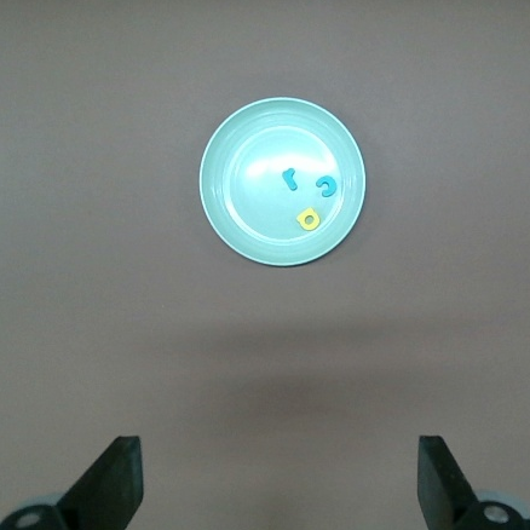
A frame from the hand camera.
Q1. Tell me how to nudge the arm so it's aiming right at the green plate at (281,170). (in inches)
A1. left 1 in and up 6 in

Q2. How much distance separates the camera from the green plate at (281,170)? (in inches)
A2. approx. 23 in

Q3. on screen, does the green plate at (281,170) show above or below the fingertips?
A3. above

